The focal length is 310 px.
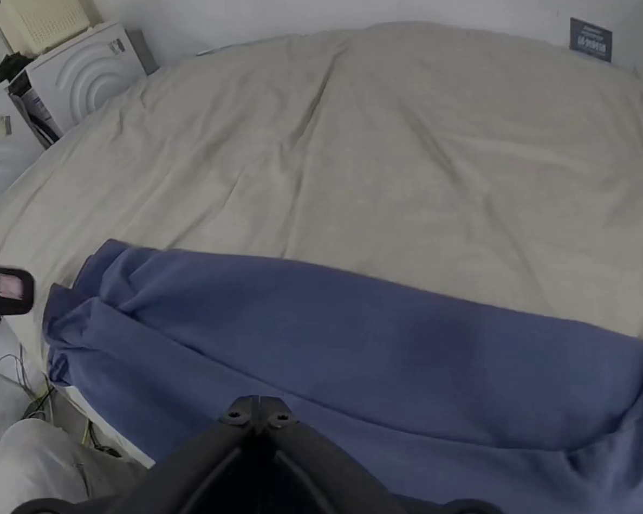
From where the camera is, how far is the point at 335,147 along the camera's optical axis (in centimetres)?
33.9

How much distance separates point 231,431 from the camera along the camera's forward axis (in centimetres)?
7.7

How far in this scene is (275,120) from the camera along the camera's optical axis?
0.41 meters

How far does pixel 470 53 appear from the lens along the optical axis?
53.6cm

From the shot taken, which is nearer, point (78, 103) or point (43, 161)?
point (43, 161)

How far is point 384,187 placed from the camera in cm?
28.5

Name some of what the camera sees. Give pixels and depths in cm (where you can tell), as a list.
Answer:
- shirt (356, 353): 18.1 cm
- small dark sign (590, 39)

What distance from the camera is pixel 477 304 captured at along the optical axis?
0.20 metres

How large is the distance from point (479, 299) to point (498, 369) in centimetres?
5.5

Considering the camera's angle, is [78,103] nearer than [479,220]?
No

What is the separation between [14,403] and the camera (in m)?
0.60

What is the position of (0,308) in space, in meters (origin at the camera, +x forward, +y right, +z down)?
(0.162, -0.273, 0.045)

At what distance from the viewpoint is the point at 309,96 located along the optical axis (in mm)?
442

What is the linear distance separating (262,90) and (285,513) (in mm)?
576

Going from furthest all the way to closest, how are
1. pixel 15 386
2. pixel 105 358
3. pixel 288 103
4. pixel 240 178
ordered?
pixel 15 386 → pixel 288 103 → pixel 240 178 → pixel 105 358

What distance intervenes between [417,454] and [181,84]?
93.6cm

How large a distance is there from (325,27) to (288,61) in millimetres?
504

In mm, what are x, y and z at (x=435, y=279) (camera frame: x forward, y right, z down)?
(219, 84, 16)
